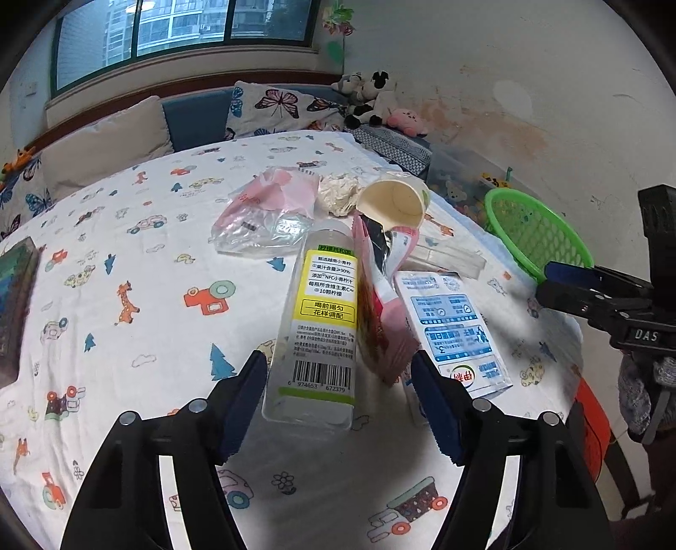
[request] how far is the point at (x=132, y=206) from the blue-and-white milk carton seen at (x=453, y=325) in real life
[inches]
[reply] 16 inches
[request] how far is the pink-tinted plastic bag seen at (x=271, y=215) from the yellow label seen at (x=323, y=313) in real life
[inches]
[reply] 5 inches
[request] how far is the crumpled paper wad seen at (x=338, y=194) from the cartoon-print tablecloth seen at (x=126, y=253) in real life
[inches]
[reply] 10 inches
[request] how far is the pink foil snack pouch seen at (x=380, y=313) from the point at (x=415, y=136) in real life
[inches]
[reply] 50 inches
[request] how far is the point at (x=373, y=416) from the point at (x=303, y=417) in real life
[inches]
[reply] 3 inches
